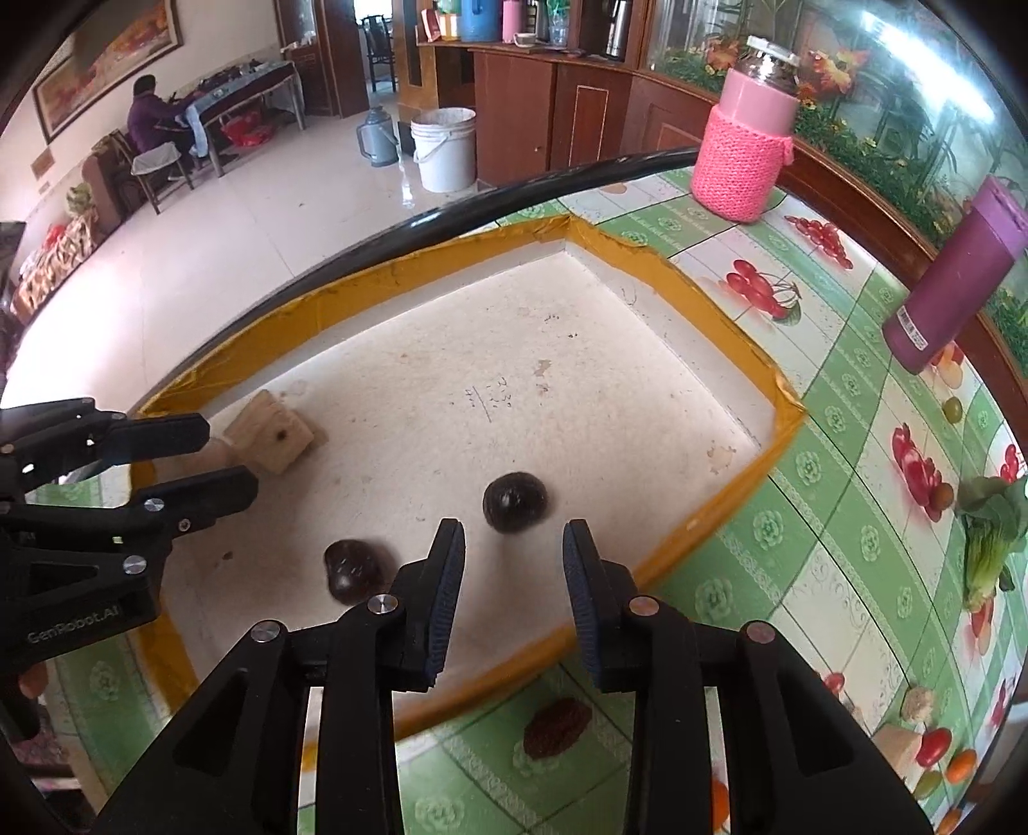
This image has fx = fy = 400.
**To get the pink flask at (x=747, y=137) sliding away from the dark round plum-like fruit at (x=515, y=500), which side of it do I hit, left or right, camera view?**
left

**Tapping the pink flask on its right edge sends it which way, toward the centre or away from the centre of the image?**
toward the centre

